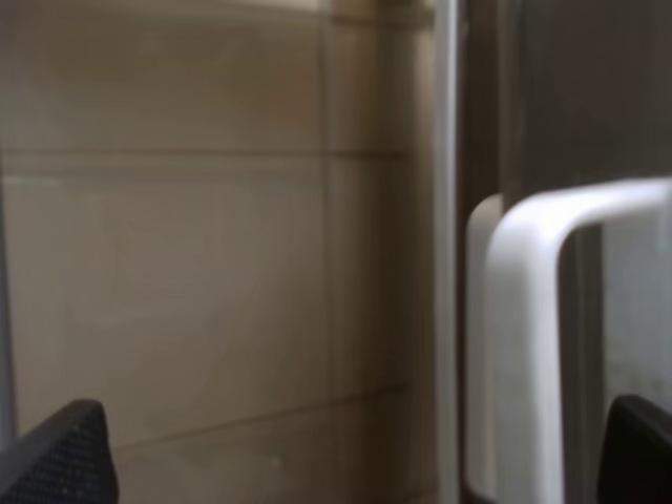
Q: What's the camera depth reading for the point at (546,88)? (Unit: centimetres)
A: 22.5 cm.
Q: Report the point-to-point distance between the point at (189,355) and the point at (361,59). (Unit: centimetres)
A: 17.1 cm.
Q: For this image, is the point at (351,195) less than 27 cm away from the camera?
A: No.
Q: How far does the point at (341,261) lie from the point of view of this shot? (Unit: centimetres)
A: 33.9 cm.
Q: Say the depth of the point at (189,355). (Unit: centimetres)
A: 30.5 cm.
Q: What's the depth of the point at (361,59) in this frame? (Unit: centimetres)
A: 32.8 cm.
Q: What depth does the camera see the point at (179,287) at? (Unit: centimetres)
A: 29.8 cm.
